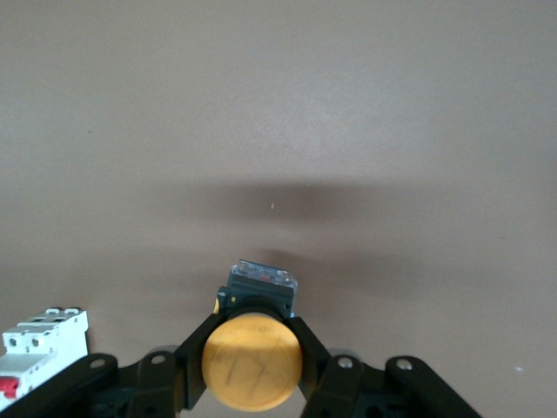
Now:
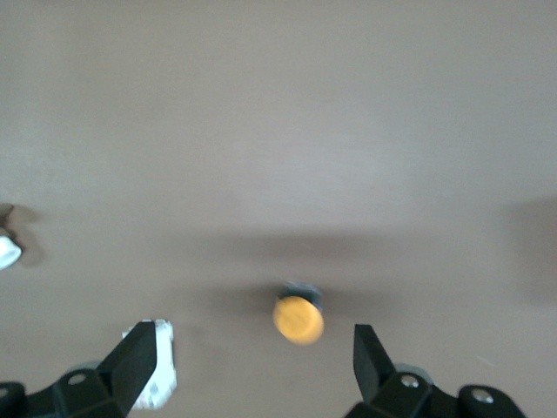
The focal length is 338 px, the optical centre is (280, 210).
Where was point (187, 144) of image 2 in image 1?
[93, 50]
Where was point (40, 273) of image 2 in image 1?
out of view
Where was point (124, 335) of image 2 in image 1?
[25, 327]
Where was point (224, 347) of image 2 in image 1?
[163, 342]
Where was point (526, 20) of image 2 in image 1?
out of view
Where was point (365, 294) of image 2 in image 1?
[357, 274]
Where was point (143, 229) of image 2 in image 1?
[38, 181]
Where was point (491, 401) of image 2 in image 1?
on the gripper
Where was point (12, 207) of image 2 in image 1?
out of view
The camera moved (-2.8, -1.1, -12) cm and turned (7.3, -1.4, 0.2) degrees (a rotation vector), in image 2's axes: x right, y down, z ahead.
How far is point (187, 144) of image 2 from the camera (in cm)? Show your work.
Match in image 1: (93, 50)
Lens distortion: small
With the camera's turn undone = (93, 50) rotated by (-7.3, 1.4, -0.2) degrees = (112, 102)
Disparity in x = 112 - 187 = -75 px
Pixels from centre = 112 - 280 = -168 px
Depth = (focal length × move right - pixels from centre × move ahead) / disparity = (338 × (-2.8) - (-168) × (-12)) / (-75) = (-946.4 - 2016) / (-75) = -2962.4 / (-75) = 39.5 cm
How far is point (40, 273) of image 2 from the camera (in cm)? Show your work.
Match in image 1: out of view, so can't triangulate
Depth by eye ≈ 41.2 cm
